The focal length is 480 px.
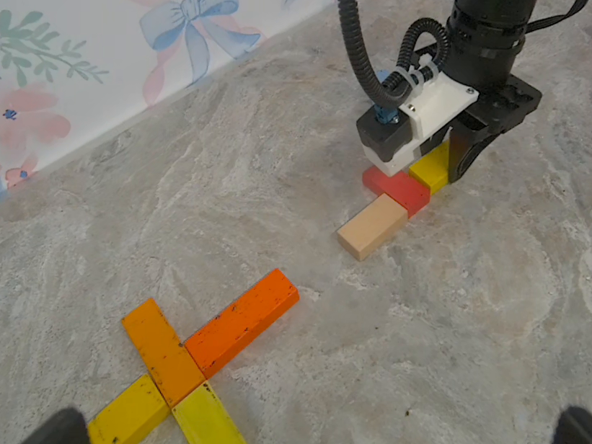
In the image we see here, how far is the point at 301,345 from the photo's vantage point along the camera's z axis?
0.383 meters

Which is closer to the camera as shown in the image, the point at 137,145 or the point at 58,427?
the point at 58,427

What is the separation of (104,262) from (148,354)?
120 mm

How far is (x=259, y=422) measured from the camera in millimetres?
355

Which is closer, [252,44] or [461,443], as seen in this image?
[461,443]

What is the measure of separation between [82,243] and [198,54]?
0.934 feet

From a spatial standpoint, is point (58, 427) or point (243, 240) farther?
point (243, 240)

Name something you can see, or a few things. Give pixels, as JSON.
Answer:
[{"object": "yellow block", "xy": [430, 169]}]

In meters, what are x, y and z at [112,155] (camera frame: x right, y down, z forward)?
(-0.207, -0.074, 0.557)

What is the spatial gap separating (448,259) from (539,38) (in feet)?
1.146

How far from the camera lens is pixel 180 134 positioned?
0.561 m

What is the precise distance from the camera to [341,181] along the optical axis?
0.478 m

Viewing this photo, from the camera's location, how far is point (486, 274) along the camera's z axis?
1.282 ft

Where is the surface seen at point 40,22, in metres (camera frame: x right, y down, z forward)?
(-0.271, -0.200, 0.508)

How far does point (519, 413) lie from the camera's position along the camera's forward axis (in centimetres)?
32.8

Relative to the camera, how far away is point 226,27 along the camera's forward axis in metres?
0.642

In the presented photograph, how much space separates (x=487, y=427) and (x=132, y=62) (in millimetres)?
519

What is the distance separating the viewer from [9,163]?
56.6 centimetres
